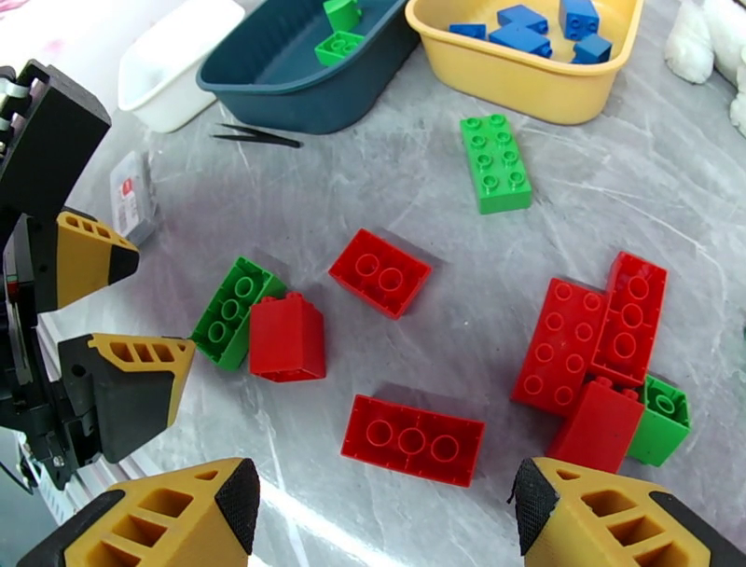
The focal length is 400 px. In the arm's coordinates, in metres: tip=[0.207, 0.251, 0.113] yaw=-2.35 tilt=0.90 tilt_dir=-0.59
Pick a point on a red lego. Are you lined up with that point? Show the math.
Red lego: at (397, 437)
Going straight down, the gripper lands at: (432, 463)
Gap right in the picture: about -0.017 m
Gap up in the picture: about 0.013 m
Picture right, in the arm's axes = (cos(yaw), sin(yaw)) = (cos(-2.35), sin(-2.35)) = (-0.703, -0.711)
Picture up, in the arm's axes = (-sin(yaw), cos(yaw)) = (0.711, -0.703)
Move = gap right * picture right + gap up * picture up = -0.017 * (-0.703, -0.711) + 0.013 * (0.711, -0.703) = (0.021, 0.003) m
New position = tip + move = (0.207, 0.251) + (0.021, 0.003) = (0.228, 0.254) m
Length of the move = sqrt(0.021^2 + 0.003^2) = 0.021 m
Lined up (within 0.02 m)? 0.021 >= 0.02, so no
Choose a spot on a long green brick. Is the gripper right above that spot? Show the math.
Long green brick: at (495, 164)
Going straight down, the gripper lands at: (432, 463)
Gap right in the picture: about 0.047 m
Gap up in the picture: about 0.160 m
Picture right, in the arm's axes = (cos(yaw), sin(yaw)) = (cos(-2.35), sin(-2.35)) = (-0.703, -0.711)
Picture up, in the arm's axes = (-sin(yaw), cos(yaw)) = (0.711, -0.703)
Move = gap right * picture right + gap up * picture up = 0.047 * (-0.703, -0.711) + 0.160 * (0.711, -0.703) = (0.081, -0.146) m
New position = tip + move = (0.207, 0.251) + (0.081, -0.146) = (0.288, 0.105) m
Length of the move = sqrt(0.081^2 + (-0.146)^2) = 0.167 m
Lined up (within 0.02 m)? 0.167 >= 0.02, so no
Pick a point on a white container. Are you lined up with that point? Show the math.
White container: at (158, 89)
Going straight down, the gripper lands at: (432, 463)
Gap right in the picture: about -0.223 m
Gap up in the picture: about 0.288 m
Picture right, in the arm's axes = (cos(yaw), sin(yaw)) = (cos(-2.35), sin(-2.35)) = (-0.703, -0.711)
Picture up, in the arm's axes = (-sin(yaw), cos(yaw)) = (0.711, -0.703)
Move = gap right * picture right + gap up * picture up = -0.223 * (-0.703, -0.711) + 0.288 * (0.711, -0.703) = (0.362, -0.044) m
New position = tip + move = (0.207, 0.251) + (0.362, -0.044) = (0.569, 0.207) m
Length of the move = sqrt(0.362^2 + (-0.044)^2) = 0.365 m
Lined up (within 0.02 m)? 0.365 >= 0.02, so no
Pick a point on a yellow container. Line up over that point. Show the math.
Yellow container: at (558, 91)
Going straight down, the gripper lands at: (432, 463)
Gap right in the picture: about 0.096 m
Gap up in the picture: about 0.199 m
Picture right, in the arm's axes = (cos(yaw), sin(yaw)) = (cos(-2.35), sin(-2.35)) = (-0.703, -0.711)
Picture up, in the arm's axes = (-sin(yaw), cos(yaw)) = (0.711, -0.703)
Move = gap right * picture right + gap up * picture up = 0.096 * (-0.703, -0.711) + 0.199 * (0.711, -0.703) = (0.074, -0.208) m
New position = tip + move = (0.207, 0.251) + (0.074, -0.208) = (0.281, 0.043) m
Length of the move = sqrt(0.074^2 + (-0.208)^2) = 0.221 m
Lined up to begin with (within 0.02 m)? 0.221 >= 0.02, so no
